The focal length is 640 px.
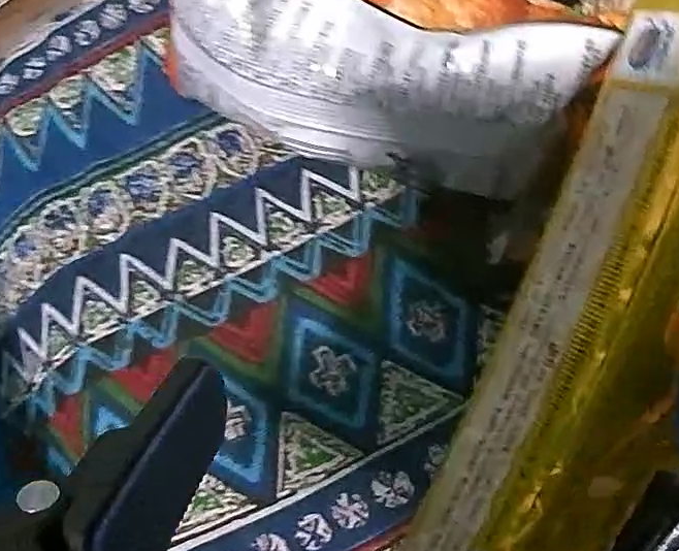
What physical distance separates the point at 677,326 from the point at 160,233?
16.6cm

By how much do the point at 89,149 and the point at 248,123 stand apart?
8.4 cm

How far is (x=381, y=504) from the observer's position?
0.182 m

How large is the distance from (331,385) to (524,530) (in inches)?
3.59

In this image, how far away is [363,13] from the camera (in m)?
0.156

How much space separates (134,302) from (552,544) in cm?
14.9

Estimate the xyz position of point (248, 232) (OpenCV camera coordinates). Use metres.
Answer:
(-0.031, -0.014, 0.213)

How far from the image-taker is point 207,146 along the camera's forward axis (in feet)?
0.732

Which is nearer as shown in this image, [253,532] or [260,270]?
[253,532]

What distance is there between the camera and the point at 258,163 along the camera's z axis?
0.718ft

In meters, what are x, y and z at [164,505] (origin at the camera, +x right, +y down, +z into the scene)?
(-0.028, 0.036, 0.092)

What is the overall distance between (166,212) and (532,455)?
151 millimetres

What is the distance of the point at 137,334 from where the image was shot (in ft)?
0.662

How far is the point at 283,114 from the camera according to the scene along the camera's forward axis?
16.3 cm

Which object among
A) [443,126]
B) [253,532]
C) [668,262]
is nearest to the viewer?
[668,262]

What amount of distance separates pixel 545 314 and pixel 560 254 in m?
0.012

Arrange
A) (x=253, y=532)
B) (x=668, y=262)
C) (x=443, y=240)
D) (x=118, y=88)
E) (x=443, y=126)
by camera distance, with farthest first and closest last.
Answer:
(x=118, y=88), (x=443, y=240), (x=253, y=532), (x=443, y=126), (x=668, y=262)

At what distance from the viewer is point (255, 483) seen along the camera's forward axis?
0.607 feet

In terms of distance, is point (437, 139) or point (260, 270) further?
point (260, 270)

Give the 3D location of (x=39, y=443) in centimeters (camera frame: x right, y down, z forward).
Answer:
(-11.0, 6.3, 20.7)

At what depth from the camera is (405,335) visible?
198 mm

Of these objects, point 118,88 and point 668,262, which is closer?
point 668,262

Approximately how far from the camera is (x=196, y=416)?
10.3 cm
